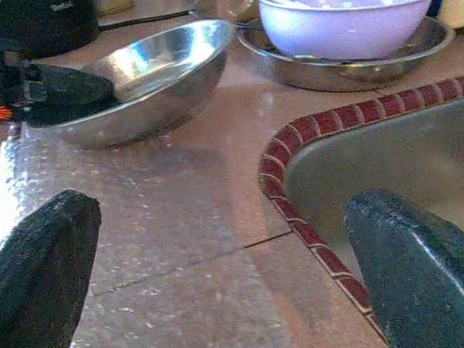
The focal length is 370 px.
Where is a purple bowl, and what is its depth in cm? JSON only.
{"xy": [364, 16], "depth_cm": 26.7}
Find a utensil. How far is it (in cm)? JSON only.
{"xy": [326, 75], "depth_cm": 28.8}
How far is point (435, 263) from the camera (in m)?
0.065
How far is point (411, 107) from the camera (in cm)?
29.1
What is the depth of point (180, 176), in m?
0.228
